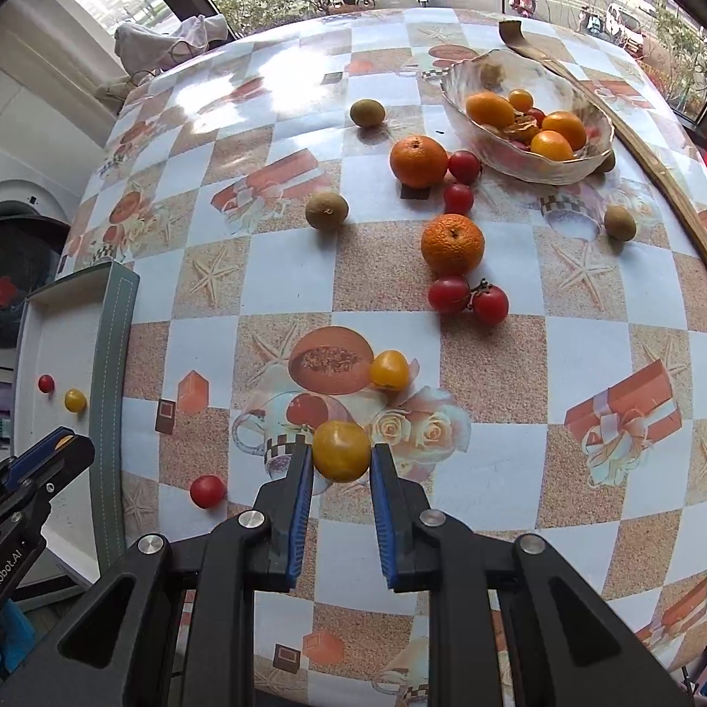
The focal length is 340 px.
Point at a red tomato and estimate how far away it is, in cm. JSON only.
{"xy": [448, 293], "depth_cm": 16.9}
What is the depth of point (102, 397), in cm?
21.7
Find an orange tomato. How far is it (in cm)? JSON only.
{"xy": [548, 143], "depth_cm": 14.8}
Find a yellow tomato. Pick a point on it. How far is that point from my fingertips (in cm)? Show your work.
Where the fingertips would meet: at (341, 463), depth ≈ 12.9 cm
Yellow tomato: at (340, 445), depth ≈ 11.3 cm
Ahead = object depth - fingertip depth = 11.3 - 12.9 = -1.6 cm
Right of the fingertips ≈ -0.1 cm
Down from the fingertips ≈ -1.1 cm
Total distance = sqrt(ahead^2 + right^2 + down^2) = sqrt((-1.6)^2 + (-0.1)^2 + (-1.1)^2) = 1.9 cm
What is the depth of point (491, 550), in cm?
6.5
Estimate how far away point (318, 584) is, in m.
0.18
